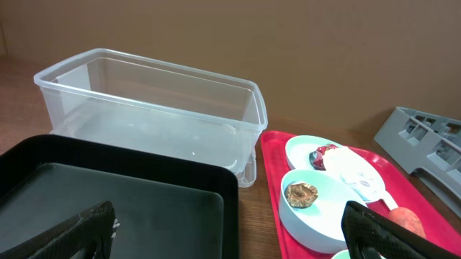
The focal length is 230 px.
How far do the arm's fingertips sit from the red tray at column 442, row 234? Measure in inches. My estimate: 17.6 in.
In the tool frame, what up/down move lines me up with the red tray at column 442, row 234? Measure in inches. Move 9.3 in down.
